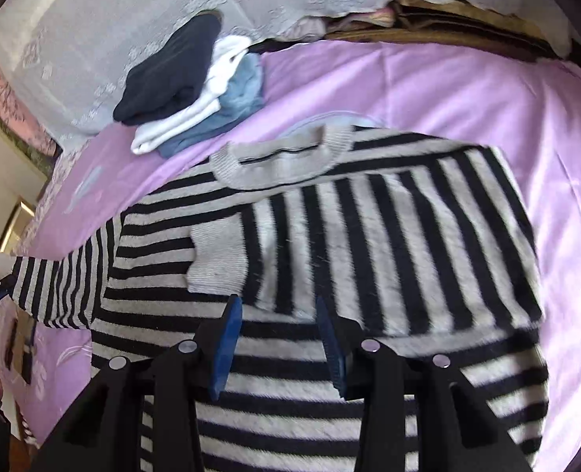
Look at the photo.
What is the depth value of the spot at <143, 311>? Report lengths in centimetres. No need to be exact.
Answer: Its depth is about 20 cm.
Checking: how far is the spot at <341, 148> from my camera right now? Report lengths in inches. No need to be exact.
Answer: Approximately 9 in.
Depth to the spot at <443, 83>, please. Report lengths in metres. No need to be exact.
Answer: Roughly 0.23 m from the viewpoint.
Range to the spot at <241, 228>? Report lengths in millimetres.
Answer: About 206 mm.
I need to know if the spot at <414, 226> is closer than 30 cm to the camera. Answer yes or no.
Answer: Yes
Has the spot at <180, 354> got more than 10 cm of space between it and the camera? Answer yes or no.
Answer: No
